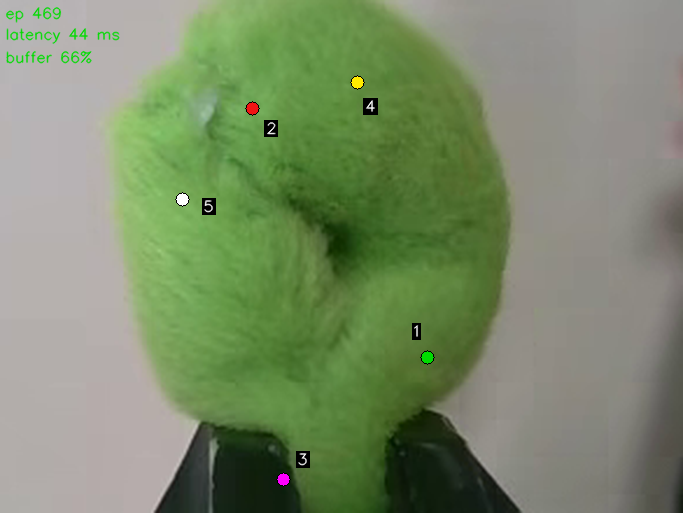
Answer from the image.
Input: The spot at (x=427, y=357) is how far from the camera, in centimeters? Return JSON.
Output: {"answer_cm": 8}
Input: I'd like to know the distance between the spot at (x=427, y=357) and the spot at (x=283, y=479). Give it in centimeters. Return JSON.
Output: {"answer_cm": 2}
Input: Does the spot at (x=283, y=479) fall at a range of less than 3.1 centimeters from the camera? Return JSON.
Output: {"answer": false}
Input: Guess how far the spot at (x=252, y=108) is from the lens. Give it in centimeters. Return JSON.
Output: {"answer_cm": 8}
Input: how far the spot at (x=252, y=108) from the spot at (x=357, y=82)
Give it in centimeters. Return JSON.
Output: {"answer_cm": 1}
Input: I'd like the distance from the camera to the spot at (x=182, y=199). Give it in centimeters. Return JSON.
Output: {"answer_cm": 8}
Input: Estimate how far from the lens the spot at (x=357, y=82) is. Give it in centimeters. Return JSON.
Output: {"answer_cm": 8}
